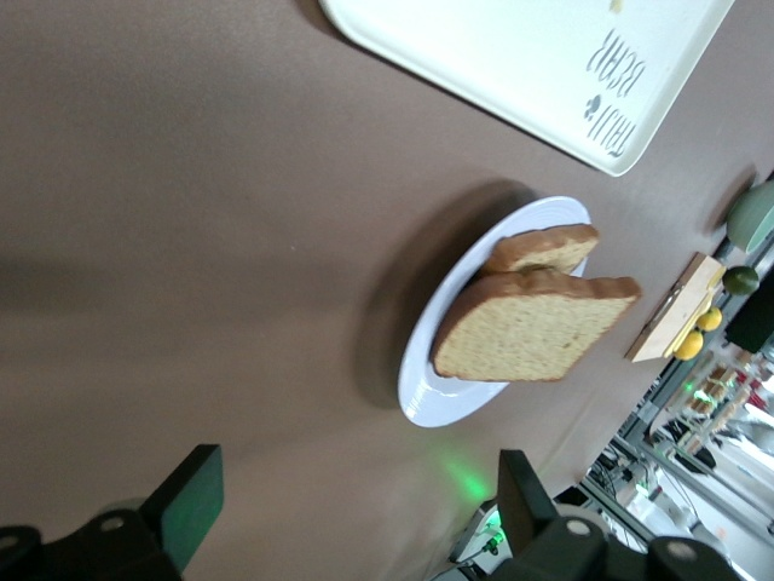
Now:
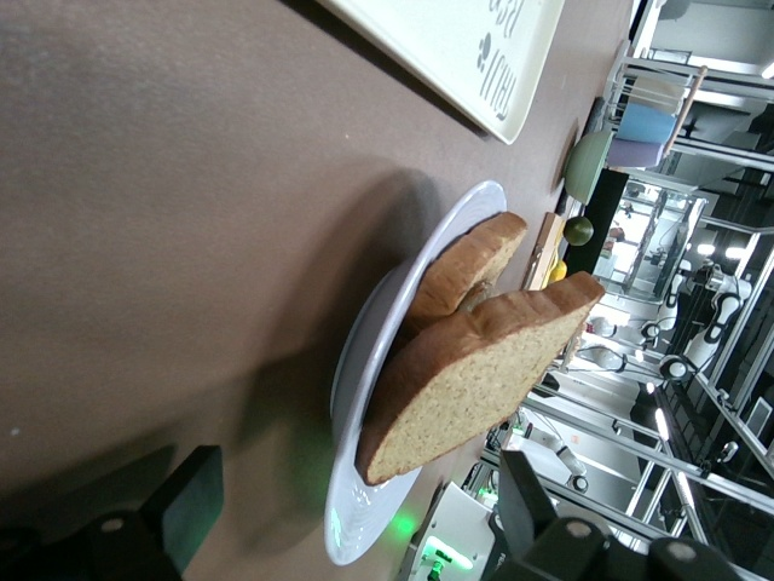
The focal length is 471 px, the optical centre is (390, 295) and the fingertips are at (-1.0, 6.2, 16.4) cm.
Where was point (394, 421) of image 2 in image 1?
[455, 325]
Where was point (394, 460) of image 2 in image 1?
[455, 361]
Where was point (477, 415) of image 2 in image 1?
[522, 357]
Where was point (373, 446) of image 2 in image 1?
[440, 340]
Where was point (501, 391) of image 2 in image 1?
[543, 344]
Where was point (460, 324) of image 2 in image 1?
[509, 278]
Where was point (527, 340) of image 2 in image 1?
[562, 307]
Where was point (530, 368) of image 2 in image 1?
[570, 336]
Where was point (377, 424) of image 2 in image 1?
[445, 326]
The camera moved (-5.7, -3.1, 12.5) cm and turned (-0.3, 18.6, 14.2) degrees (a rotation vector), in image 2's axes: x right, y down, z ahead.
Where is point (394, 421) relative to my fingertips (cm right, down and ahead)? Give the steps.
Same point in image 1: (455, 325)
Lens distortion: small
Corrected for the turn = (455, 325) rotated by (0.3, -18.6, -14.2) degrees = (307, 325)
Shift in y = 325 - 421 = -96 px
Pixels from centre = 325 - 295 = 30 px
Depth = (focal length * move down - pixels from centre * move ahead) / shift = (471 * (-3.1) - 30 * 12.5) / (-96) = (-1460.1 - 375) / (-96) = -1835.1 / (-96) = 19.1 cm
Right of the camera = (x - centre x) * depth / focal length = (394 - 390) * 19.1 / 471 = 0.2 cm
Down from the camera = (y - centre y) * depth / focal length = (421 - 295) * 19.1 / 471 = 5.1 cm
Offset = (right, down, depth) - fingertips = (0.2, 5.1, 19.1) - (-1.0, 6.2, 16.4) = (1.2, -1.1, 2.7) cm
If I closed now, would that point be between the fingertips? no
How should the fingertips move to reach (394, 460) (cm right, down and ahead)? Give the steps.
Same point in image 1: (455, 361)
Lens distortion: small
Corrected for the turn = (455, 361) rotated by (0.3, -18.6, -14.2) degrees = (316, 360)
Shift in y = 360 - 460 = -100 px
Pixels from centre = 360 - 295 = 65 px
Depth = (focal length * move down - pixels from centre * move ahead) / shift = (471 * (-3.1) - 65 * 12.5) / (-100) = (-1460.1 - 812.5) / (-100) = -2272.6 / (-100) = 22.7 cm
Right of the camera = (x - centre x) * depth / focal length = (394 - 390) * 22.7 / 471 = 0.2 cm
Down from the camera = (y - centre y) * depth / focal length = (460 - 295) * 22.7 / 471 = 8.0 cm
Offset = (right, down, depth) - fingertips = (0.2, 8.0, 22.7) - (-1.0, 6.2, 16.4) = (1.2, 1.8, 6.3) cm
If I closed now, would that point be between the fingertips? no
